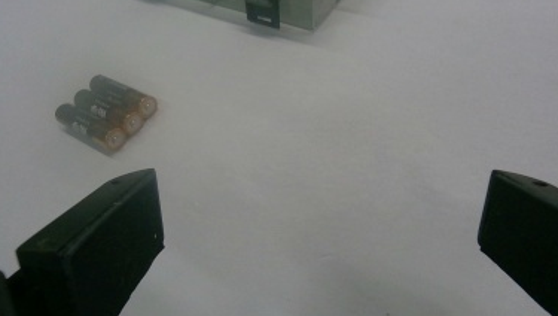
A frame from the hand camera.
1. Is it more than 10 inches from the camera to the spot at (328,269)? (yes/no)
No.
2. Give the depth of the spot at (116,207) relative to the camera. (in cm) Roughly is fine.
Roughly 7 centimetres.
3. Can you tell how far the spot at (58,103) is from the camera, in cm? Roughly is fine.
About 23 centimetres.
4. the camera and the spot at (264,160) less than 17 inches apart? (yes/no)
Yes.
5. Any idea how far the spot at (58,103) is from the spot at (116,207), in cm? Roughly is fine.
Looks like 21 centimetres.
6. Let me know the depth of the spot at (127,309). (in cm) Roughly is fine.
Somewhere near 15 centimetres.
